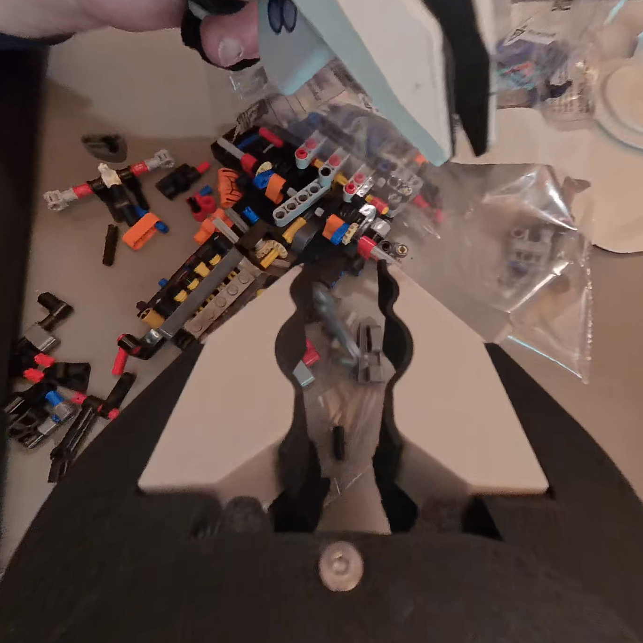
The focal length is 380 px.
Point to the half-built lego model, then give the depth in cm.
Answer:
(231, 267), 19.5 cm

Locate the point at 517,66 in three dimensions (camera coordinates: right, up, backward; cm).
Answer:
(13.5, 17.6, -24.2)

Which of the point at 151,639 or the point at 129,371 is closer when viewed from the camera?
the point at 151,639

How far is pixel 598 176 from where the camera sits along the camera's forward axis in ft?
0.795

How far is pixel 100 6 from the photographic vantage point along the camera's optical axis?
6.38 inches

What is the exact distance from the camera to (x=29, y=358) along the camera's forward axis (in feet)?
0.664

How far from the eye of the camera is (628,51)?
274 mm

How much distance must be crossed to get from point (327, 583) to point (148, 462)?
0.037m

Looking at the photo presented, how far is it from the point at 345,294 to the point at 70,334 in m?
0.148

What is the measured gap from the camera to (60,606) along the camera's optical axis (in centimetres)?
5.3

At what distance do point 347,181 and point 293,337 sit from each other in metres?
0.136

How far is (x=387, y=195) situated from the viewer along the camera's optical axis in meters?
0.207

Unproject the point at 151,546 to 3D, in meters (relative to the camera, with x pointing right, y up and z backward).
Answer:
(-0.024, -0.032, -0.058)

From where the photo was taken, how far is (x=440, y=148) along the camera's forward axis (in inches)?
3.58

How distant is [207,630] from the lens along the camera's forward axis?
0.047 meters

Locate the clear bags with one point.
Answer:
[534, 257]

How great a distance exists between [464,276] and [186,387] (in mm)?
186

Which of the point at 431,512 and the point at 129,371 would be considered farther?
the point at 129,371
